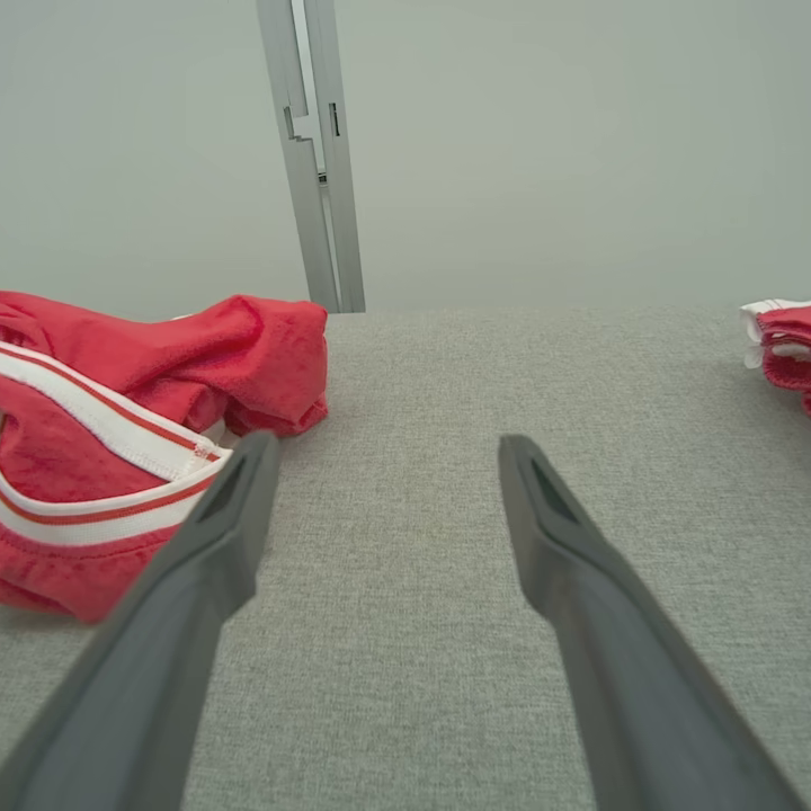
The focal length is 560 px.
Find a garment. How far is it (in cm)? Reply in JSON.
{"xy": [90, 401], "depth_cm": 21.3}
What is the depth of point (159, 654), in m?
0.065
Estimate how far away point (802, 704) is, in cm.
16.9
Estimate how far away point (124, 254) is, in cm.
77.0
